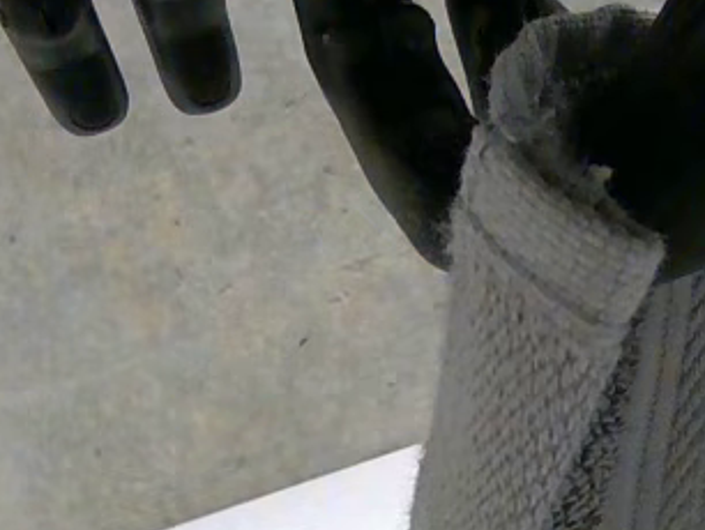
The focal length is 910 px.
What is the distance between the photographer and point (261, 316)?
650mm

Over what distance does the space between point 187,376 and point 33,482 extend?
0.405 ft

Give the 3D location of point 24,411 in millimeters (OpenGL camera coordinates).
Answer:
(-216, -99, -625)

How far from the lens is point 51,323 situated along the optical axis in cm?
62.5

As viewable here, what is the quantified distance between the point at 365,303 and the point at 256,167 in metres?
0.121

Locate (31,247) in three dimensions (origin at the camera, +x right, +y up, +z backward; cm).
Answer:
(-20.5, 0.9, -62.0)

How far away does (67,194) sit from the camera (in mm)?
622

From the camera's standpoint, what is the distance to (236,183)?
64.1 cm

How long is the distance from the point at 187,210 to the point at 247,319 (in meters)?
0.083

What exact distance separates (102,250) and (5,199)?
0.213 feet

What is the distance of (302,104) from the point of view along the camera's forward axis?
646 mm

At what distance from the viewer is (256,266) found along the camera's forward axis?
25.48 inches

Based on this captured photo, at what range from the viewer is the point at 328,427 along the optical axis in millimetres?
664

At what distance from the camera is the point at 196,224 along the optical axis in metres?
0.638

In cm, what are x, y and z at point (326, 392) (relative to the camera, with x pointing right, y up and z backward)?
(-1.8, -9.4, -66.2)

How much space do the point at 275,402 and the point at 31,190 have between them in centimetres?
21.1

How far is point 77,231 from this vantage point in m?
0.624
